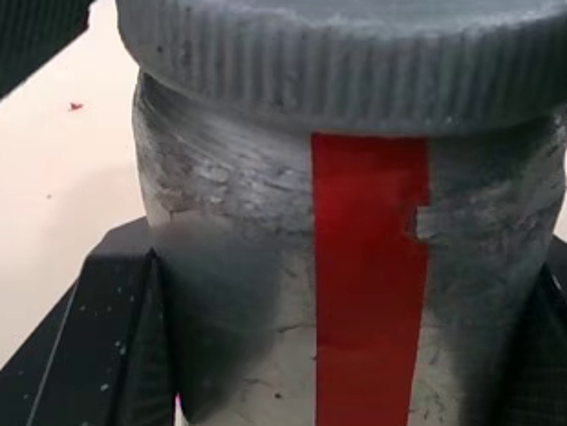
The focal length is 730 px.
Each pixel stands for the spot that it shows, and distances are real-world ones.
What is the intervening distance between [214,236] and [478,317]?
26mm

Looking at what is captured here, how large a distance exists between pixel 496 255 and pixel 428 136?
1.5 cm

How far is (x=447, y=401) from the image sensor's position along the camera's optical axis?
74 millimetres

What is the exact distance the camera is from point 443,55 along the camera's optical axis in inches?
2.11

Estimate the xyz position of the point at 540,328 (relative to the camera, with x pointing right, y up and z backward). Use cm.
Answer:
(2.6, -1.2, -7.3)

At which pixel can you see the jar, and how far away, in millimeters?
(355, 388), 70 millimeters

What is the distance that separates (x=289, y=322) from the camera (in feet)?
0.220

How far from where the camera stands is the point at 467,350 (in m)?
0.071

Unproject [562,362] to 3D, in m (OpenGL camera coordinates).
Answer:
(0.026, -0.014, -0.069)

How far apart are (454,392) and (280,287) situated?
0.022m

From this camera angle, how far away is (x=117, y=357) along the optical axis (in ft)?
0.215

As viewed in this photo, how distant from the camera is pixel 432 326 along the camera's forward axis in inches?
2.63

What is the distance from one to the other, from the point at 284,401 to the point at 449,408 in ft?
0.056

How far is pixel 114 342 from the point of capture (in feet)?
0.220

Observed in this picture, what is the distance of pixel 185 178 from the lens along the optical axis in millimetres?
66
